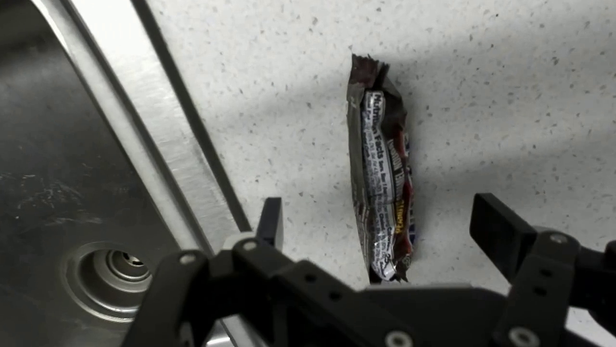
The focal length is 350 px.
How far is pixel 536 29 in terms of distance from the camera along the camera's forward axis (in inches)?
6.85

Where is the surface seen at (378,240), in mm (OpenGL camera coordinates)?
(37, -39, -193)

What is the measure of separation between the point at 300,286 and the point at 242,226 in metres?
0.136

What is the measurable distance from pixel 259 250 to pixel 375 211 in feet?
0.302

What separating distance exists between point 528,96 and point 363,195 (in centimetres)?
10.3

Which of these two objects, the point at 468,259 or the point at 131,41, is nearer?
the point at 131,41

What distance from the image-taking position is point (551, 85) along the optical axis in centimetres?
18.5

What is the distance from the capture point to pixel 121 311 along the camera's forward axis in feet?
1.424

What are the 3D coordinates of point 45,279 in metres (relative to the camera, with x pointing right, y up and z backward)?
(-0.304, -0.126, -0.402)

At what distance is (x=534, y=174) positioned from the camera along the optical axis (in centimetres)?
20.6

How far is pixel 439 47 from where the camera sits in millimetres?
177

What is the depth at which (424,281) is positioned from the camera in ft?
0.783

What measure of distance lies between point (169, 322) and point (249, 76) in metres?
0.131

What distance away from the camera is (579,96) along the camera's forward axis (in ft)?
0.616

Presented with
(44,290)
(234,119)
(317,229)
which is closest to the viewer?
(234,119)

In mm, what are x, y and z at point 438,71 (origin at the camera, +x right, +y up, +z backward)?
(66, 51, -182)

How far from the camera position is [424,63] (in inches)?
7.09

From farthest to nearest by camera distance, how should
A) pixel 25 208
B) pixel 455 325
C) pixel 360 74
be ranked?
pixel 25 208 > pixel 360 74 > pixel 455 325

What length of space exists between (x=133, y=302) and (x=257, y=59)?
394 mm

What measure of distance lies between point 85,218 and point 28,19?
197mm

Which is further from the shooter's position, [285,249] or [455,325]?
[285,249]

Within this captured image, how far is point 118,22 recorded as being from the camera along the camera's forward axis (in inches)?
6.67

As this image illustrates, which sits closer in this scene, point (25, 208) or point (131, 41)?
point (131, 41)
